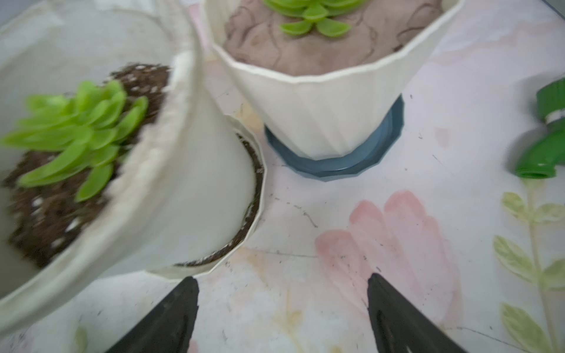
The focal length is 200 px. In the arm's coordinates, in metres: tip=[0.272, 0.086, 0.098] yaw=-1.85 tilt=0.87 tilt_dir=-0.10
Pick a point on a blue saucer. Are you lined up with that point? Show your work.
Blue saucer: pixel (328, 169)
Spot straight below the gripper: (301, 274)
Error right in the image: about 0.031 m
Error up in the image: about 0.086 m
Image right, in the arm's axes = (cos(yaw), sin(yaw)) = (cos(-1.85), sin(-1.85)) = (-0.276, -0.961)
Image up, in the arm's axes = (-sin(yaw), cos(yaw)) = (0.961, -0.276)
Move = error right * image right + error up * image up = 0.031 * (-0.276, -0.961) + 0.086 * (0.961, -0.276) = (0.074, -0.054) m
Goal = tip + move = (0.272, 0.086) + (0.074, -0.054) = (0.346, 0.032) m
Distance to move = sqrt(0.074^2 + (-0.054)^2) = 0.092 m
Lined up (within 0.02 m)? 0.092 >= 0.02, so no
